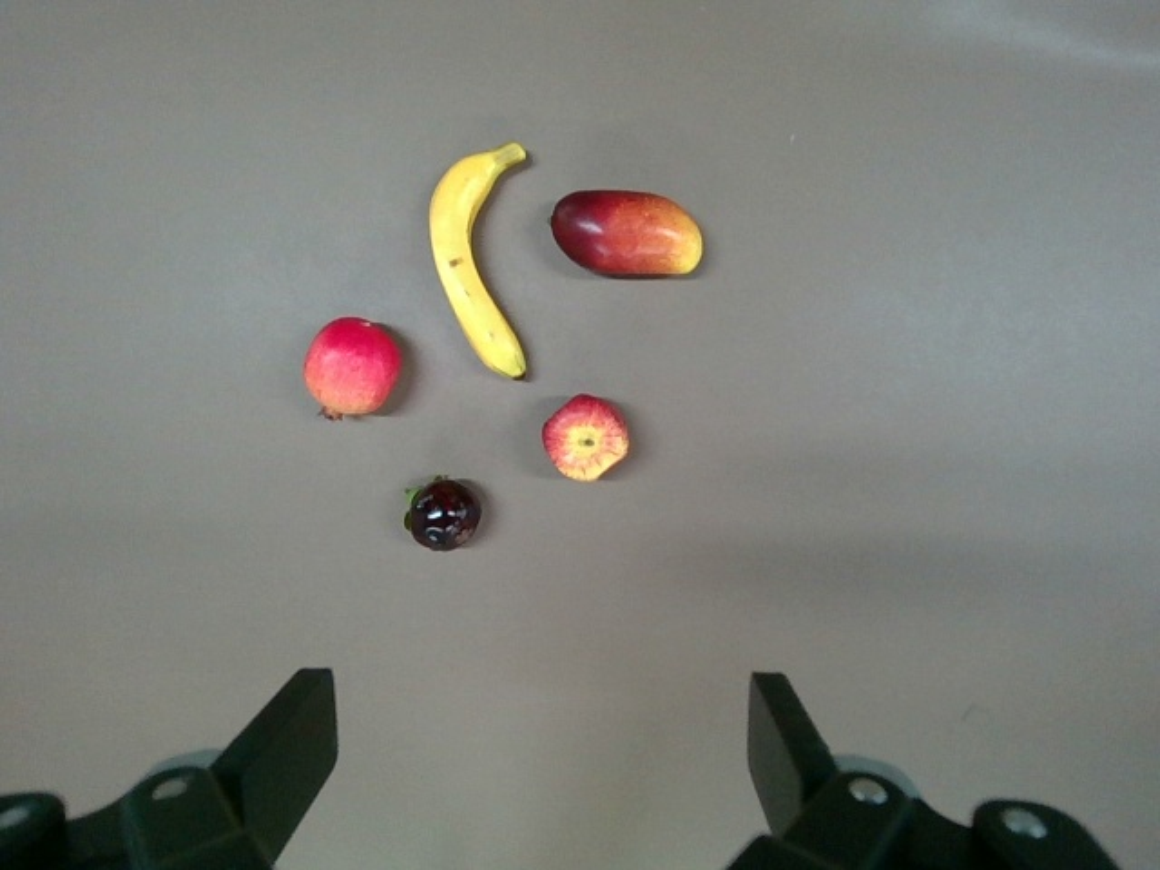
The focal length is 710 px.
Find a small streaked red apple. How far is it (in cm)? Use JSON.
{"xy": [584, 439], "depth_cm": 55.4}
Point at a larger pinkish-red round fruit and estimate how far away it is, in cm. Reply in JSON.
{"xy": [352, 368], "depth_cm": 55.3}
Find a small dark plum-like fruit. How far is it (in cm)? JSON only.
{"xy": [444, 515], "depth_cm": 58.1}
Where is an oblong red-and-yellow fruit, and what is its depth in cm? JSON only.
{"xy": [628, 234], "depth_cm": 54.4}
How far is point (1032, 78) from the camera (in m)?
0.57
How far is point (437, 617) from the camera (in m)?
0.64
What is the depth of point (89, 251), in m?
0.61
